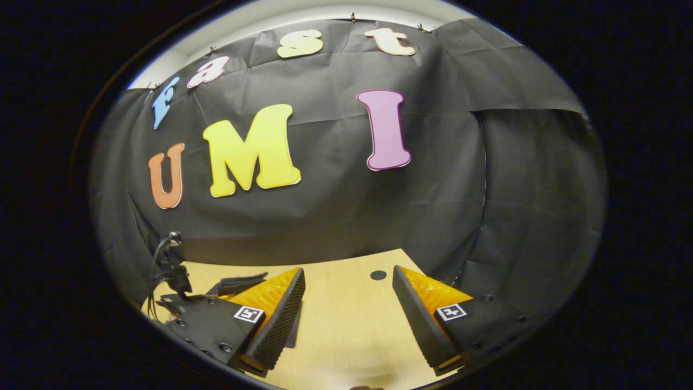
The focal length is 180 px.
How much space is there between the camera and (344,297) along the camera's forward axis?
463 millimetres

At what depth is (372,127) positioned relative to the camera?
1.776ft

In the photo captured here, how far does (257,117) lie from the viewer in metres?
0.503

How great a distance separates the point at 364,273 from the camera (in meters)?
0.581

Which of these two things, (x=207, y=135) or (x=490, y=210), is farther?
(x=490, y=210)

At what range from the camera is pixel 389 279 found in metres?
0.521

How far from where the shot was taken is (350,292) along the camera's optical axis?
19.19 inches

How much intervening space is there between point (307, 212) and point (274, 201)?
0.128 metres

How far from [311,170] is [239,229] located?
397 millimetres

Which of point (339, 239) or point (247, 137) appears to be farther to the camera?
point (339, 239)

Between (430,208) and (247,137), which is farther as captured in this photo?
(430,208)

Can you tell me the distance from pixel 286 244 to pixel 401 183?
526 millimetres

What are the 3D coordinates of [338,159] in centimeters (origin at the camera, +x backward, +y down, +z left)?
(-57.0, -15.3, 3.0)

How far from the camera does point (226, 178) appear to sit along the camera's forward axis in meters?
0.533

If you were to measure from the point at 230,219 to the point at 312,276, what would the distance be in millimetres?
412

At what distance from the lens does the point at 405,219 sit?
679 millimetres

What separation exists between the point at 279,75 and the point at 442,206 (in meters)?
0.940

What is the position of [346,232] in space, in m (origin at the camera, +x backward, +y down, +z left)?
(-0.660, 0.143, 0.005)

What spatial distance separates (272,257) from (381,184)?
0.561 m

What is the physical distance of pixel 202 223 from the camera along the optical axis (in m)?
0.550

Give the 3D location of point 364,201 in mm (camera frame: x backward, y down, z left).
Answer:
(-628, 7, -62)
